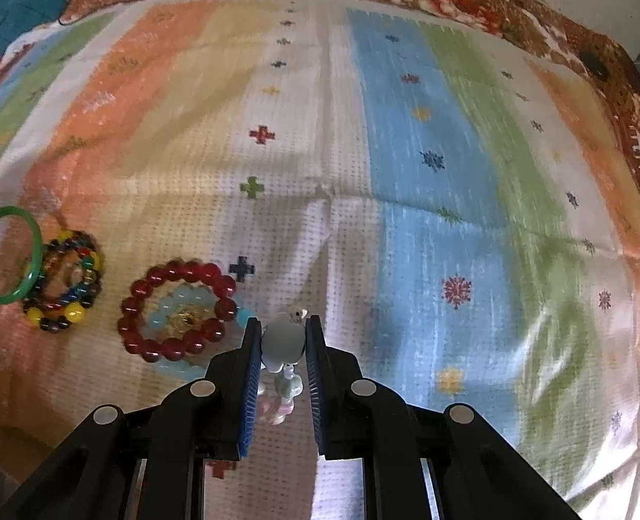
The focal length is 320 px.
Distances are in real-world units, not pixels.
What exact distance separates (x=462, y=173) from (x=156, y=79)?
316 millimetres

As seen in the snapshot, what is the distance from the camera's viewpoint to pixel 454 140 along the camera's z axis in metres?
0.27

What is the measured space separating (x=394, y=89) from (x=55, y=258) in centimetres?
34.3

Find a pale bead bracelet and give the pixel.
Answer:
(284,344)

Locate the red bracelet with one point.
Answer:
(175, 311)

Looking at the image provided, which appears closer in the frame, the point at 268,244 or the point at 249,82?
the point at 268,244

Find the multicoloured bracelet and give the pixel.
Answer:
[74,311]

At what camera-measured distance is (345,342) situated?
17.6 cm

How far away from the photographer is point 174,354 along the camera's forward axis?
15.4 cm

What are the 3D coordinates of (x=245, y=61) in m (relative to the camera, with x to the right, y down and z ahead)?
(-0.075, -0.210, 0.284)

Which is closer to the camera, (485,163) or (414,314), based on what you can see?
(414,314)

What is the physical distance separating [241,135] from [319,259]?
12.1 cm

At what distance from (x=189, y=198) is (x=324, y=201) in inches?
3.69

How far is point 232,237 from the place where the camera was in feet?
0.64

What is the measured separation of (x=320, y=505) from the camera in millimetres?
127

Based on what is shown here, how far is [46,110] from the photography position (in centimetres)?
23.5

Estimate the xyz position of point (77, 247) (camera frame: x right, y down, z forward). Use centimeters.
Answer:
(-17.1, -0.8, 17.9)

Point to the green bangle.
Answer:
(35,245)

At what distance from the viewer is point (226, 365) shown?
8.5cm

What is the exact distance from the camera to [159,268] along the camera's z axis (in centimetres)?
18.0

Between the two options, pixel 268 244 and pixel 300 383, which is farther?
pixel 268 244
